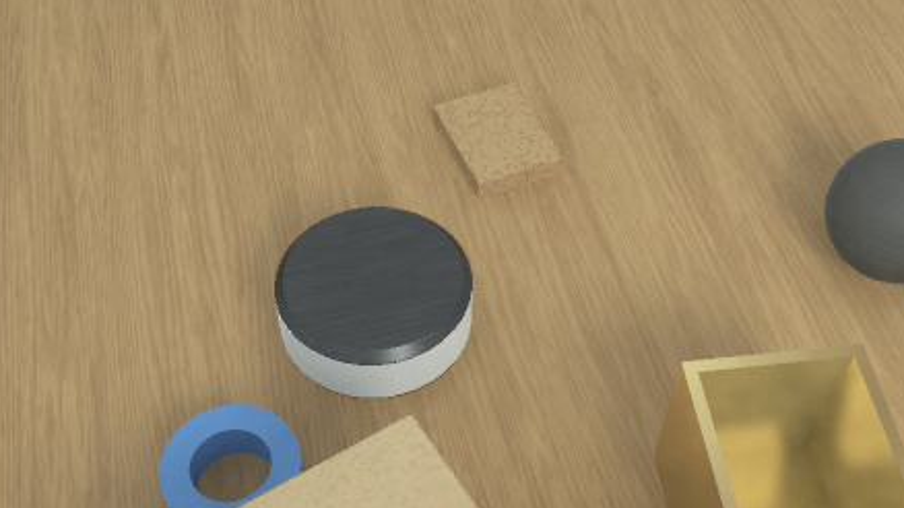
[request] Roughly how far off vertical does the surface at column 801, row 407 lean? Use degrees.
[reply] 0 deg
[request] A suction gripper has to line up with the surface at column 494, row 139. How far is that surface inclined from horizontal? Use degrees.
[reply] 0 deg
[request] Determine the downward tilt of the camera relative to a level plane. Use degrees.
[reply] 51 deg
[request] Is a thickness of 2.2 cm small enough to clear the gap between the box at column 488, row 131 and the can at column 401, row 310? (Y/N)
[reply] Y
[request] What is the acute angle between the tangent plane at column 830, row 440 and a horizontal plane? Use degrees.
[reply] 90 deg
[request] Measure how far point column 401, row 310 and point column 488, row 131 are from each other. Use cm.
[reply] 13.5 cm
